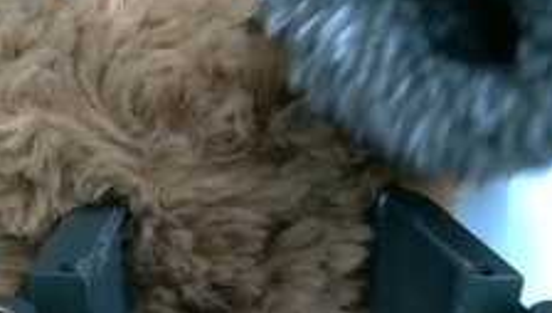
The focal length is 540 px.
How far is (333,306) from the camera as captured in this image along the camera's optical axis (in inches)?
3.60

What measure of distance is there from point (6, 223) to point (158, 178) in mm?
25

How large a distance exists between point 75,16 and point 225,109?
2.9 cm

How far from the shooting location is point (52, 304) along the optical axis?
0.06m

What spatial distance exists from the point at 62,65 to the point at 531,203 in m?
0.19

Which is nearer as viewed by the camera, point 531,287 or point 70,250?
point 70,250

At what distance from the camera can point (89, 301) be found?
0.211 ft

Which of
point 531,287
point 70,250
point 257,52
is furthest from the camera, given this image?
point 531,287

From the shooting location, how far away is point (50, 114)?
81mm

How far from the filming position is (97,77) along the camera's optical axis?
3.30 inches

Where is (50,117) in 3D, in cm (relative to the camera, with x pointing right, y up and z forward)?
(-3.5, 0.6, 8.0)

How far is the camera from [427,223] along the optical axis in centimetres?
8.2

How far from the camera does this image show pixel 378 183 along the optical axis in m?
0.10

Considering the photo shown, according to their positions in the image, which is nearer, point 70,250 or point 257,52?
point 70,250

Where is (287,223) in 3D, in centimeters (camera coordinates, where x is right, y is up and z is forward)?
(0.2, -1.1, 8.9)

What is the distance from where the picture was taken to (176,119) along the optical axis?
0.282ft

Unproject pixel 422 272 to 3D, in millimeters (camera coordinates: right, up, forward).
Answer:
(21, -17, 80)

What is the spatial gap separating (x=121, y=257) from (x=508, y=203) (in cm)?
17.1

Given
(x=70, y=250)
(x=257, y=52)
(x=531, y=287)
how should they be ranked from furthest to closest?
1. (x=531, y=287)
2. (x=257, y=52)
3. (x=70, y=250)

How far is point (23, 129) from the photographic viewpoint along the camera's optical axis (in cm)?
7.9

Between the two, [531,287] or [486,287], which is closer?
[486,287]

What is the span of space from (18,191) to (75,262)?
0.02 m

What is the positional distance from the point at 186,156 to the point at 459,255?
0.138ft
